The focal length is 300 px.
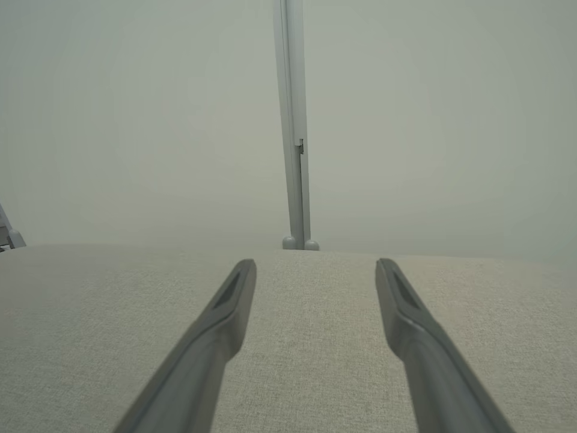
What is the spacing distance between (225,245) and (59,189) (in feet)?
1.789

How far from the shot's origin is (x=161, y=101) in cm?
77.8

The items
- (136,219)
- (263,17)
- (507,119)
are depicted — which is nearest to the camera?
(507,119)

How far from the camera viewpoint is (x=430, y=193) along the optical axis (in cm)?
68.7

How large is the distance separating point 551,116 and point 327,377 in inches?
27.11

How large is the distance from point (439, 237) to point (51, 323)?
0.757 m

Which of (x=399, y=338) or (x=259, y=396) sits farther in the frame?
(x=259, y=396)

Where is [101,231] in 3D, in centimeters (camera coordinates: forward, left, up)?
(98.9, 59.7, -5.1)

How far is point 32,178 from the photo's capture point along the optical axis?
0.967m

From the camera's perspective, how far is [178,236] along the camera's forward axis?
36.53 inches

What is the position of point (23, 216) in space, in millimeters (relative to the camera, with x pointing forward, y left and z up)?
(1042, 891, 0)

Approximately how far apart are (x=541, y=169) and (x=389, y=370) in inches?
24.92

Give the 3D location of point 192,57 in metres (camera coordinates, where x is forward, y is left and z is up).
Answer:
(0.721, 0.218, 0.362)

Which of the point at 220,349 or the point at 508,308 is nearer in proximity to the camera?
the point at 220,349

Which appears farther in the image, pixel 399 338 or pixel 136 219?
pixel 136 219

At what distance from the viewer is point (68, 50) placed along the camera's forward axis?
0.781 m

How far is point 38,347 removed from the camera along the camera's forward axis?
31.1cm

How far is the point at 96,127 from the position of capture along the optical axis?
33.40 inches

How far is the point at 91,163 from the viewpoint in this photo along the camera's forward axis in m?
0.899

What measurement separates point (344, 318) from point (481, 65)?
579 millimetres

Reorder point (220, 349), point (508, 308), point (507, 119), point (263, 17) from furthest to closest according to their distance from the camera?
point (263, 17), point (507, 119), point (508, 308), point (220, 349)

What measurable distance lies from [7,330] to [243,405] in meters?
0.308

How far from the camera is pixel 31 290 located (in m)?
0.426
